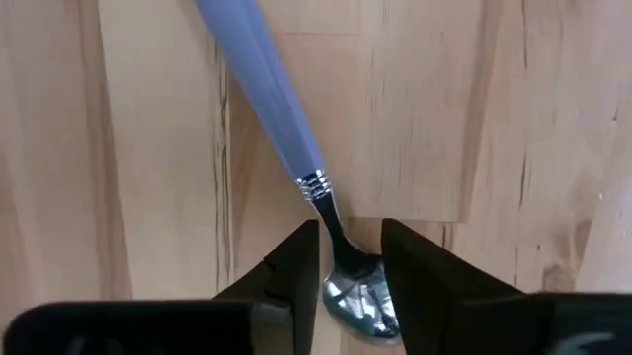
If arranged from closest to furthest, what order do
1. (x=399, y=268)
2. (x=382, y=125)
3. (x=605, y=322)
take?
(x=605, y=322)
(x=399, y=268)
(x=382, y=125)

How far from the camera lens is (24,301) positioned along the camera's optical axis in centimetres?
13.3

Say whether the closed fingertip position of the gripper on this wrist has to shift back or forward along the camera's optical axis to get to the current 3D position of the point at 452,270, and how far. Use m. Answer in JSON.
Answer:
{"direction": "back", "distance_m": 0.041}

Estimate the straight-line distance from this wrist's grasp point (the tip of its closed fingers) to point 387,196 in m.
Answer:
0.018

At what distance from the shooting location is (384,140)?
0.109 m

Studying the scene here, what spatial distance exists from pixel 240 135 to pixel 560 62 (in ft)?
0.345

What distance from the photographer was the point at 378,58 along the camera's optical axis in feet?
0.338

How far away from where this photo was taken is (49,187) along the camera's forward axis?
0.395 ft

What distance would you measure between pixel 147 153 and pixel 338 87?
0.072 metres

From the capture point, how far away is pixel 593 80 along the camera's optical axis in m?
0.100

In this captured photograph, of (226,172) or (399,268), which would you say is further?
(226,172)

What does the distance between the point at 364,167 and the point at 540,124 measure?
0.059 meters

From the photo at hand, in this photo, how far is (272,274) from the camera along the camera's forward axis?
0.067 meters

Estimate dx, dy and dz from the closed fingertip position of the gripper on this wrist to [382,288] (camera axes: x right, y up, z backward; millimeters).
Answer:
(11, -21, -5)

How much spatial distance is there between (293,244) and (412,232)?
1.35 inches

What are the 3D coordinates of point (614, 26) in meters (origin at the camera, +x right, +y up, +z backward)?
(0.089, 0.046, -0.097)

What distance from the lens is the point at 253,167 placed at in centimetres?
11.0

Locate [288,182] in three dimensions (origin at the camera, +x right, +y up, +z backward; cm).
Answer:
(-1.1, -0.2, -11.1)

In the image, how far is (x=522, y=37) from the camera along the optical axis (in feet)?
0.324

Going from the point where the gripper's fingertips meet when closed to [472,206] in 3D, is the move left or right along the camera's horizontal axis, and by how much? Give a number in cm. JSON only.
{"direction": "right", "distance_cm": 4.3}

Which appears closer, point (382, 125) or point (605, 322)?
point (605, 322)

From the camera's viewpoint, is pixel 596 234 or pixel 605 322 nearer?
pixel 605 322

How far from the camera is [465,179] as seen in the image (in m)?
0.110

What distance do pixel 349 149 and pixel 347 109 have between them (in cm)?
1.3

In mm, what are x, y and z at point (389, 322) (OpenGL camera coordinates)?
(25, -53, -117)

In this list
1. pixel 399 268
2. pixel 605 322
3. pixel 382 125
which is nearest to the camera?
pixel 605 322
